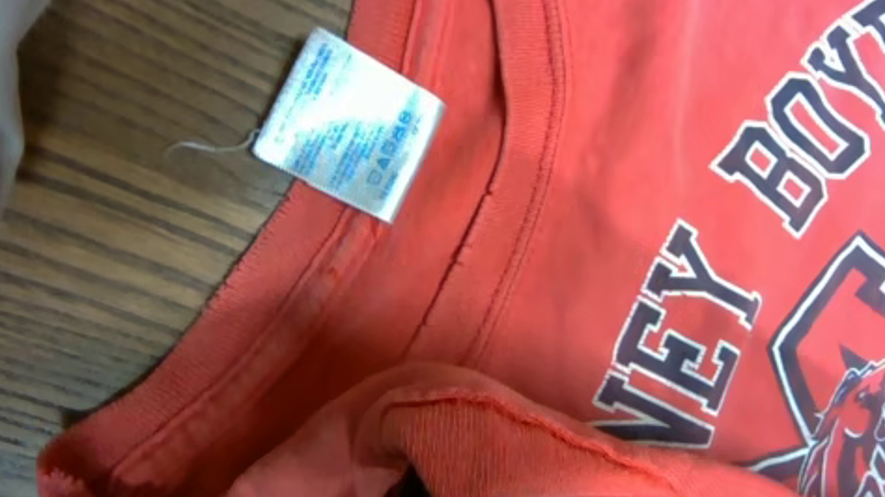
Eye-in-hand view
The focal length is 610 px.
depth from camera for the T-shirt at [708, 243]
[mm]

Around 184 mm.

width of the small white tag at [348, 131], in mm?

Roughly 36 mm.

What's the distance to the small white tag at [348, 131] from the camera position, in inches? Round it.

It's about 6 in away.

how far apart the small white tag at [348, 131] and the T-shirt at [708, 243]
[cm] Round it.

About 11 cm, straight-line.

